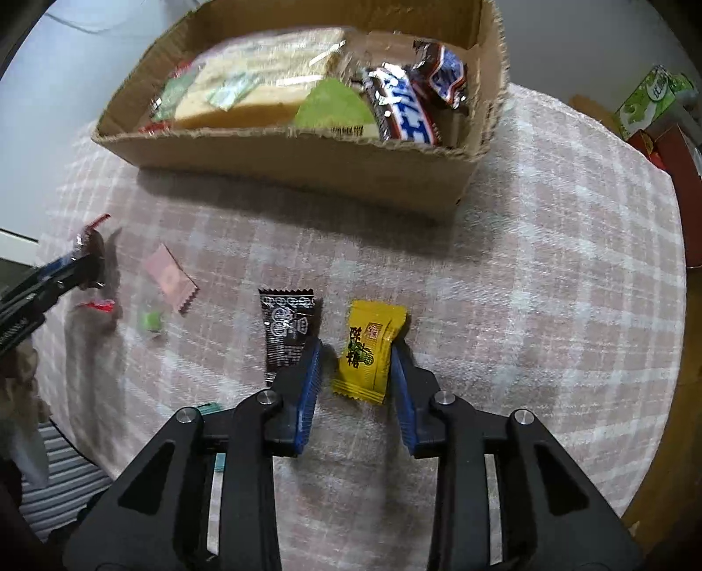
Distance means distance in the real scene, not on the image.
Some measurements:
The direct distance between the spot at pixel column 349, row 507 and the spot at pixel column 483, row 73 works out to 0.251 metres.
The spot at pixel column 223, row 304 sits 0.141 metres from the camera.
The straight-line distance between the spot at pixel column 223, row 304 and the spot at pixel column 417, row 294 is 0.105 metres.
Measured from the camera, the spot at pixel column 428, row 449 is 0.061 metres away.
